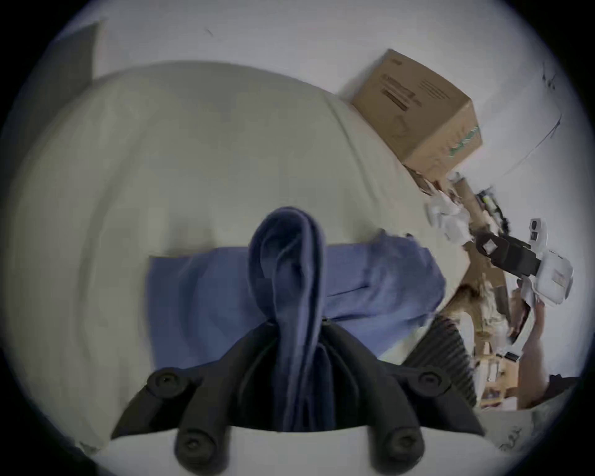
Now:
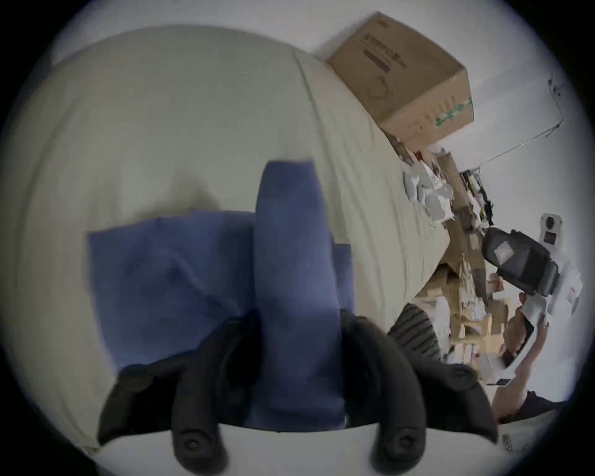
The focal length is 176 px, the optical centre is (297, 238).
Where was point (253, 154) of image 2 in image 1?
[329, 200]
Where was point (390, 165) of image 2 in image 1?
[414, 199]
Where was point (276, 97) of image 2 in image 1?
[330, 150]
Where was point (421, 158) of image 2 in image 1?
[439, 187]
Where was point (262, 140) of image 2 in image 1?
[332, 189]
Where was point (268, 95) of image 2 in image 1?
[324, 148]
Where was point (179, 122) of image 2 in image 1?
[274, 171]
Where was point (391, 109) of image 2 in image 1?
[411, 147]
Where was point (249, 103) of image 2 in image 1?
[315, 157]
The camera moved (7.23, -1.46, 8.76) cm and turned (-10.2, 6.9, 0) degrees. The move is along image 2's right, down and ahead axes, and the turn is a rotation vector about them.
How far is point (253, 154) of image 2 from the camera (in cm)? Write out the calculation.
Same point in image 1: (329, 200)
Lens distortion: too large to triangulate
Depth ≈ 19.0 cm
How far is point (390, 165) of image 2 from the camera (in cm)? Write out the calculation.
Same point in image 1: (414, 199)
Lens distortion: too large to triangulate
Depth ≈ 46.7 cm
